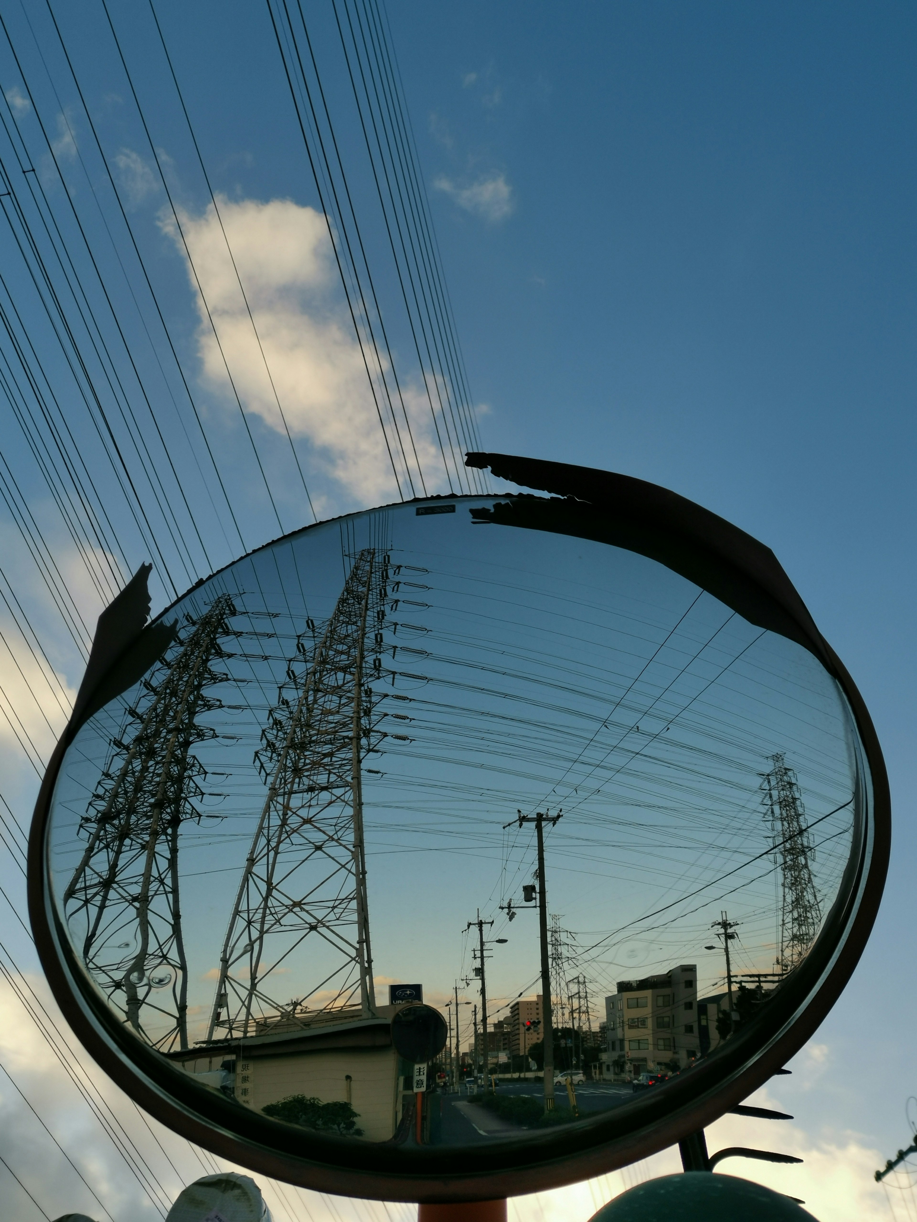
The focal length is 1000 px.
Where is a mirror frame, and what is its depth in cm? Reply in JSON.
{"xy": [536, 1150], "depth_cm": 95.8}
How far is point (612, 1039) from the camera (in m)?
0.959
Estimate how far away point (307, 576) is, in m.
1.182
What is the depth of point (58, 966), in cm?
105.6
